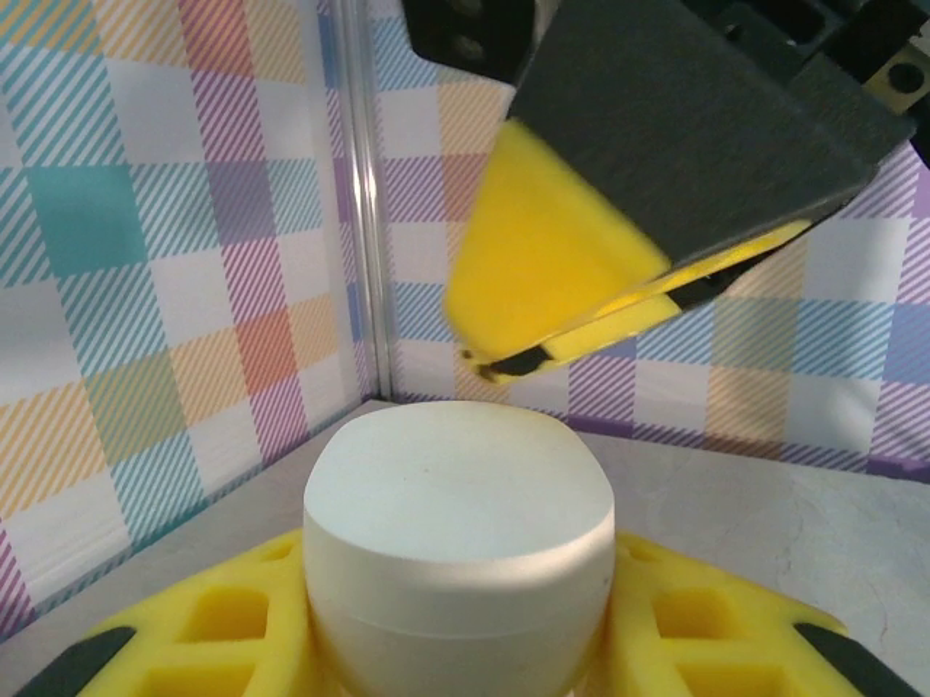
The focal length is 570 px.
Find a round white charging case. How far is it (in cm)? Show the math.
Pixel: (459, 516)
Edges: (304, 549), (613, 549)
Size in the image = 613 - 304 = 309 px
Actual size ≈ 3.5 cm
Depth = focal length · actual size / size in the image = 570 · 3.5 / 309 = 6.5 cm
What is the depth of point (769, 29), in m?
0.09
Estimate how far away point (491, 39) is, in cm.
16.4
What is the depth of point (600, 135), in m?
0.08
